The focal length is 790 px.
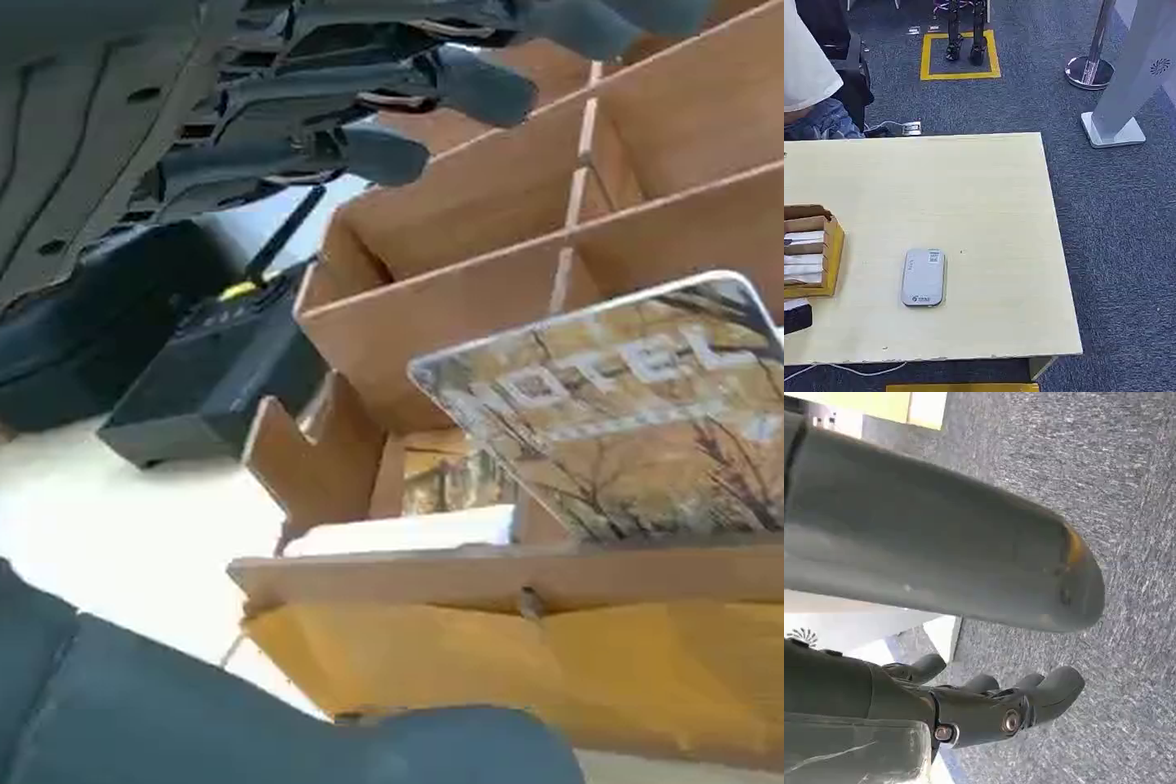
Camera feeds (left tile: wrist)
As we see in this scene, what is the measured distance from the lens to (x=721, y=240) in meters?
0.158

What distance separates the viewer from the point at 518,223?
23.6 centimetres

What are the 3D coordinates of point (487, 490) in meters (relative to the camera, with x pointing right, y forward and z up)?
(0.027, 0.215, -0.027)

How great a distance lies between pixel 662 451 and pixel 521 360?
0.024m

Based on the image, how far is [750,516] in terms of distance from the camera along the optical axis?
0.107m

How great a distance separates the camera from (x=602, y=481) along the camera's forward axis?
11.5 centimetres

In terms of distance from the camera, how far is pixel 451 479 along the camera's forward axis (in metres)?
0.229

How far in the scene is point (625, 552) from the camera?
123 mm

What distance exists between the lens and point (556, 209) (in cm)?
22.6

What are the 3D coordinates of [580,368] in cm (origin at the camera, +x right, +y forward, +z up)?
(2.4, 9.7, 0.3)

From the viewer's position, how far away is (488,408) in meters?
0.111

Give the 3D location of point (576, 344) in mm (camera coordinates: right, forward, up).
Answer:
(23, 94, 6)

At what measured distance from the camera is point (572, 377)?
3.87 inches
